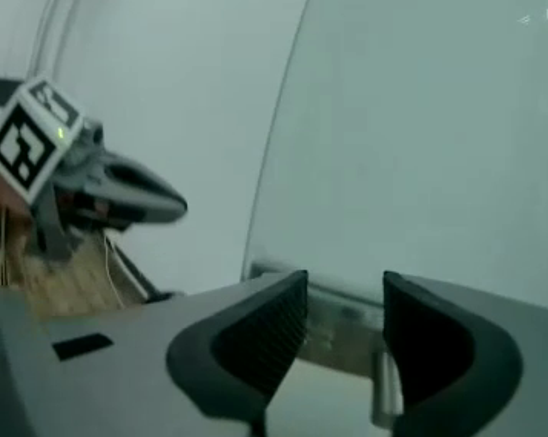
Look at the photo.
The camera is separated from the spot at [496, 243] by 396 mm.
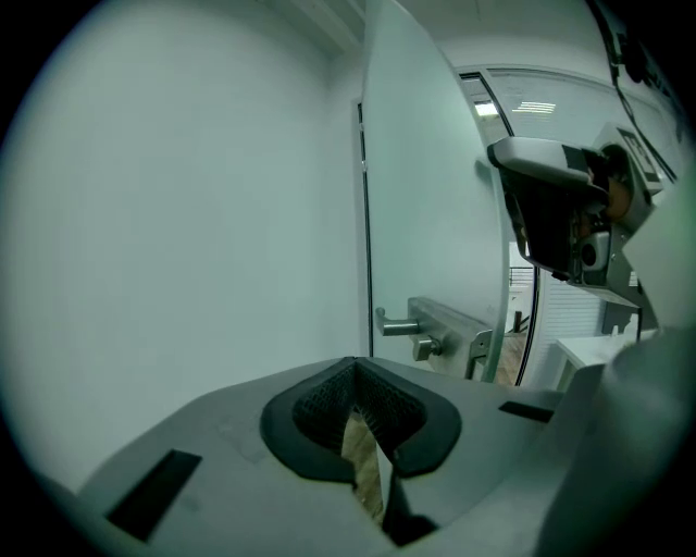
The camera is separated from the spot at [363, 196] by 986 mm.
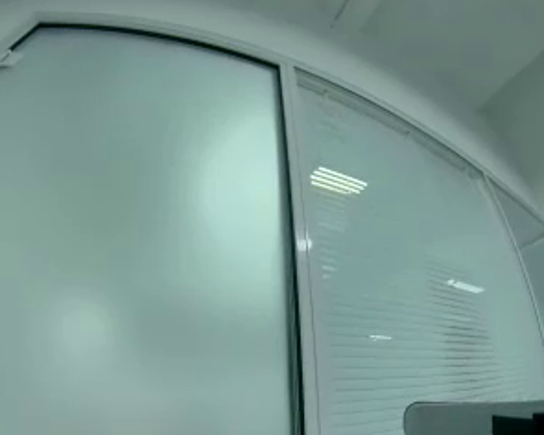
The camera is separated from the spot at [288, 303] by 533 mm.
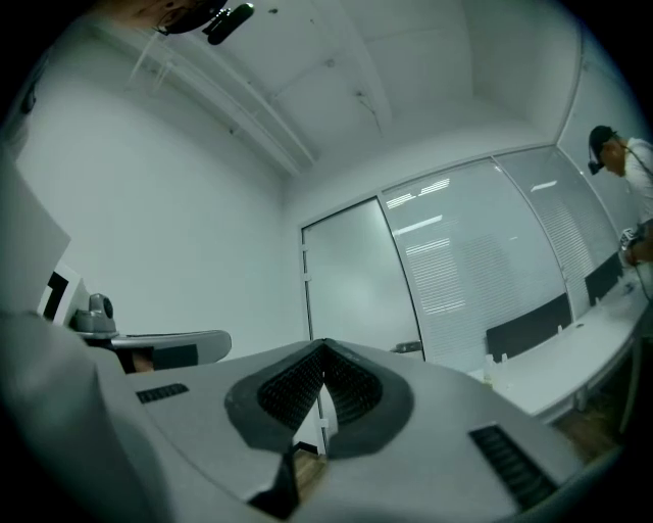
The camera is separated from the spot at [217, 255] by 1135 mm.
